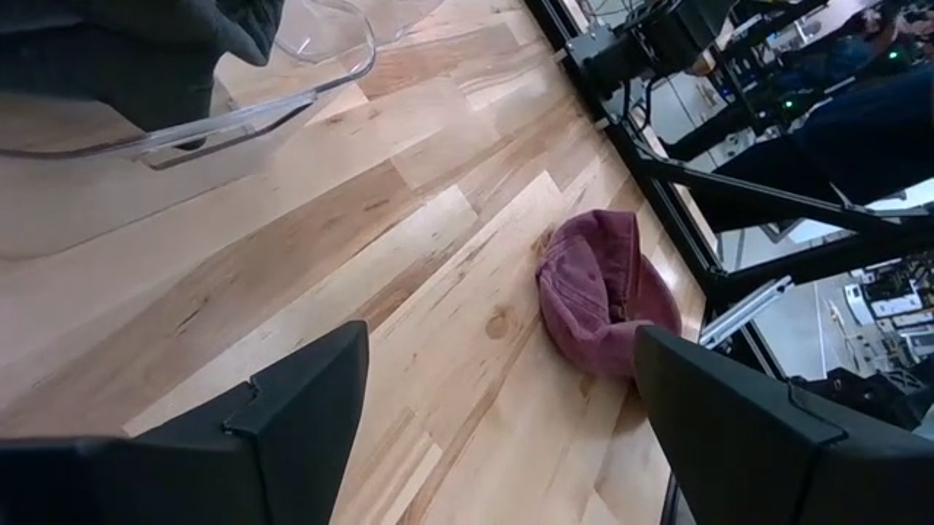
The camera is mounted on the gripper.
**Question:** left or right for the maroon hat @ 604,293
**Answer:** right

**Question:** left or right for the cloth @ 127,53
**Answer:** left

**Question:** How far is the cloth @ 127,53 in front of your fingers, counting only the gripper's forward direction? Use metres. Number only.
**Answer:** 0.073

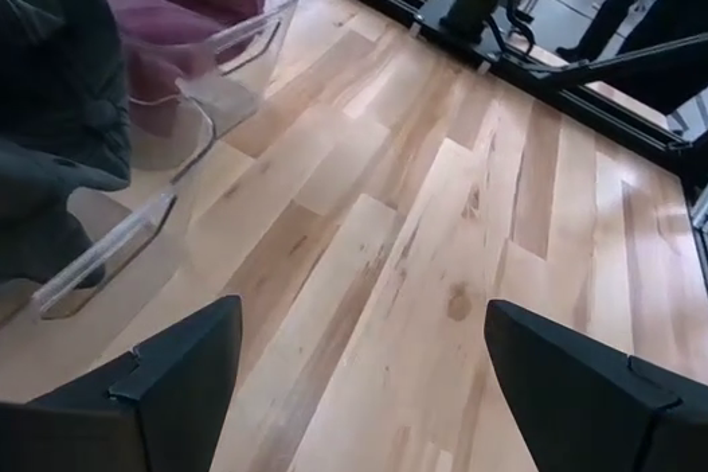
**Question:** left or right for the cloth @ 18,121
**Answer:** left

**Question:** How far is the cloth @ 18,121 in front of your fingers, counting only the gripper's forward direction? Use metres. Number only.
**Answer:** 0.133

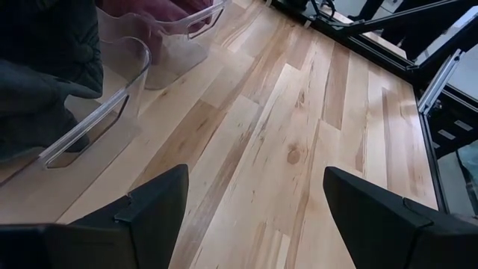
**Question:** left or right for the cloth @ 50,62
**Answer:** left

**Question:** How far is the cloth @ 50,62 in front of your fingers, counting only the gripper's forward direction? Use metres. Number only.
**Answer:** 0.119

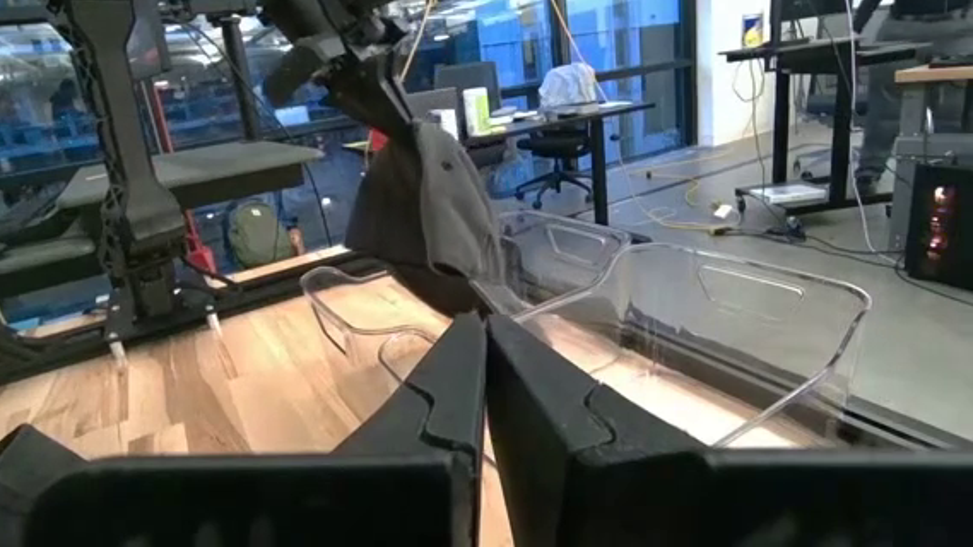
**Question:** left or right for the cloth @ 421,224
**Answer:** left

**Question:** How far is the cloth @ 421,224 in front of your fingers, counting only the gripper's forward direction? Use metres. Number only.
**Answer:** 0.291

